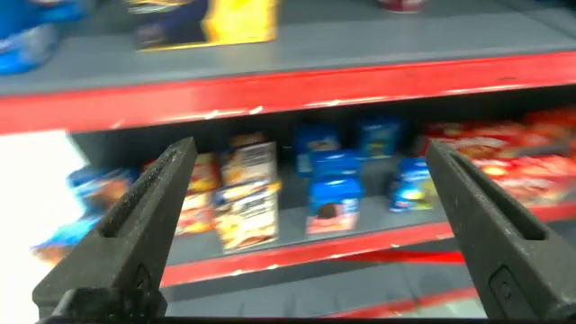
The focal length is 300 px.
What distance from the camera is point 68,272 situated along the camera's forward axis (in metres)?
0.067

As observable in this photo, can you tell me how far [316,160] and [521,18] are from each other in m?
0.379

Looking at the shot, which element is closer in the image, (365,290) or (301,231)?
(301,231)

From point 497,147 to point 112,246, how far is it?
0.843 meters

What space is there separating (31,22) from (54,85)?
10.4 centimetres

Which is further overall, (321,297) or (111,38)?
(321,297)

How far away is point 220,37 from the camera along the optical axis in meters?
0.342

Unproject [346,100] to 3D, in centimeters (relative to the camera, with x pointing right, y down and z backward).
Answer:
(6.4, -7.1, -32.4)

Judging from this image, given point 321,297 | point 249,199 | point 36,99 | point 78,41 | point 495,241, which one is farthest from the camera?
point 321,297

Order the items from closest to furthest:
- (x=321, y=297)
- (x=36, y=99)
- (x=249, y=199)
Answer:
(x=36, y=99) → (x=249, y=199) → (x=321, y=297)

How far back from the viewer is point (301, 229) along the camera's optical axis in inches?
24.49

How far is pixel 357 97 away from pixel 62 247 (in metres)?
0.573

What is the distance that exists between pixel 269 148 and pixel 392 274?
63.1cm

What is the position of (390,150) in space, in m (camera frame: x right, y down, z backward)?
(0.259, -0.038, -0.747)

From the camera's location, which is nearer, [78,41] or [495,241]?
[495,241]

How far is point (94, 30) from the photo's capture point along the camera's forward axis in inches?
15.38

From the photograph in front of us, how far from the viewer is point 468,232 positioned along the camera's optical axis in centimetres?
9.6

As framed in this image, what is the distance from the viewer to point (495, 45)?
0.357 m

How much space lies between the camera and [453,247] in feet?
3.291

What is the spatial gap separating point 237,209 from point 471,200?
1.460 ft

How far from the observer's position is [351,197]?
546 millimetres

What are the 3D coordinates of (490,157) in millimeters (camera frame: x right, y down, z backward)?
(500, -22, -728)

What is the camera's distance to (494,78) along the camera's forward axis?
0.346m
